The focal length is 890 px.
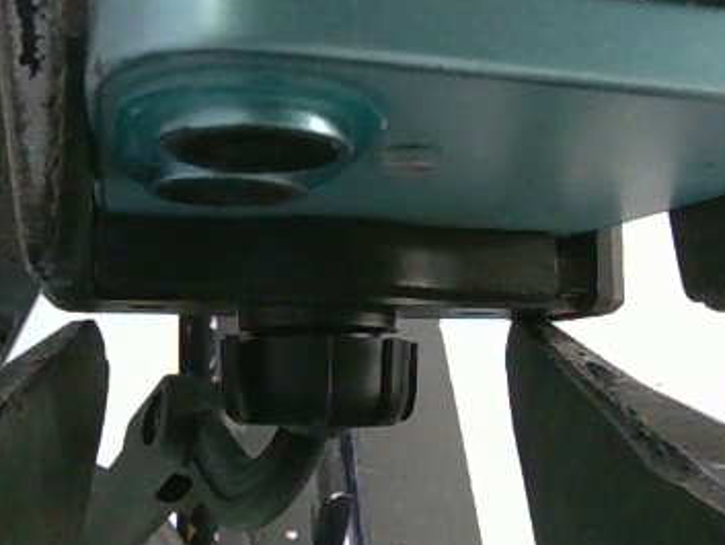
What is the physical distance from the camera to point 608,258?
0.121m

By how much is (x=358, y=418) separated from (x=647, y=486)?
38 millimetres

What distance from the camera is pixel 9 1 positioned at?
0.071m

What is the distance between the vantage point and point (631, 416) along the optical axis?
0.098m

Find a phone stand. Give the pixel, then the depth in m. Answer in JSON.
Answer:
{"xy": [362, 276], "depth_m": 0.107}

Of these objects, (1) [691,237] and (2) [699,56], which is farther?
(1) [691,237]

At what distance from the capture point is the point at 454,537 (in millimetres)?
373

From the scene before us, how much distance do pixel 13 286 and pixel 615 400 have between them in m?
0.214

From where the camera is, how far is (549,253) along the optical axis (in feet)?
0.388

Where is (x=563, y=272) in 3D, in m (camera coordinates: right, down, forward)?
(0.027, 0.000, 0.120)

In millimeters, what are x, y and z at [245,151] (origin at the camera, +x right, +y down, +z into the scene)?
(-9, -10, 70)

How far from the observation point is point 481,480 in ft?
1.299

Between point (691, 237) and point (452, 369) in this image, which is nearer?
point (691, 237)

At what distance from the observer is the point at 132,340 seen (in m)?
0.350

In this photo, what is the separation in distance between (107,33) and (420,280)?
5.7cm

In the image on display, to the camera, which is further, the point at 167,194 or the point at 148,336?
the point at 148,336

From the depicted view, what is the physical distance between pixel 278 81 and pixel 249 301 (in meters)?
0.046

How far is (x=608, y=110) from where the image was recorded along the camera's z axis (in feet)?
0.226
